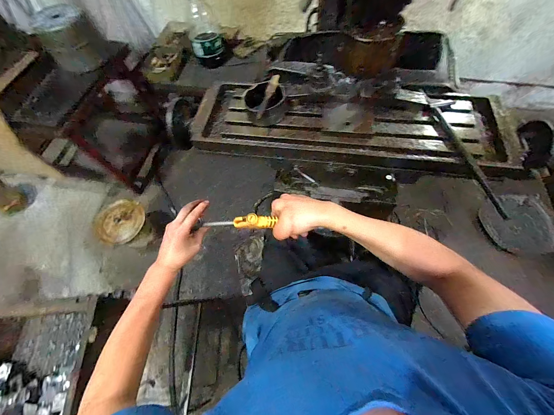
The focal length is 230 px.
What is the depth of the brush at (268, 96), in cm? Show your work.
Edge pixels: (279, 74), (256, 118)
Real size across the line of sight ≈ 12.3 cm
Apparent size = √((279 - 256)² + (118 - 74)²) = 50 px
Depth = focal length · real size / apparent size = 230 · 12.3 / 50 = 56.6 cm
